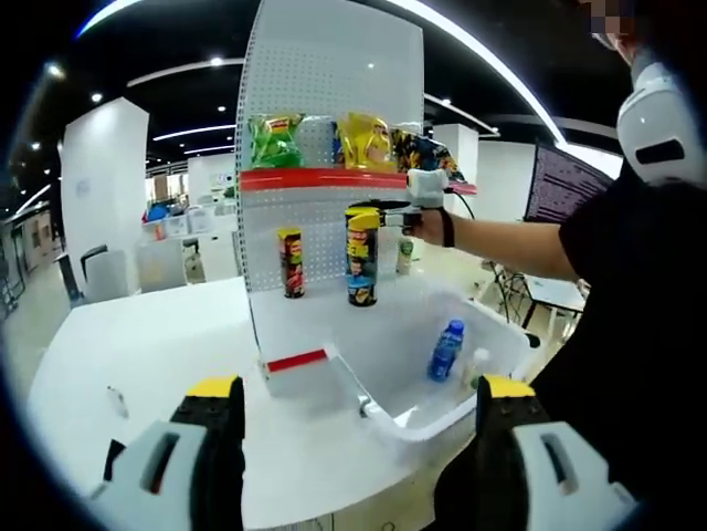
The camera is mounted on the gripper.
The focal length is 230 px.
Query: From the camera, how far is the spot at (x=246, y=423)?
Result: Somewhere near 428 millimeters.
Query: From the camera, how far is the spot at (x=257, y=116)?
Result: Somewhere near 545 millimeters.
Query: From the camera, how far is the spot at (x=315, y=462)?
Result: Somewhere near 362 millimeters.
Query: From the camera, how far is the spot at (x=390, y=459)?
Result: Somewhere near 379 millimeters.
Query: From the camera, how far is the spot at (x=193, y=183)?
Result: Somewhere near 4866 millimeters.
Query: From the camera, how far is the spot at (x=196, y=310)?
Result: Somewhere near 840 millimeters.
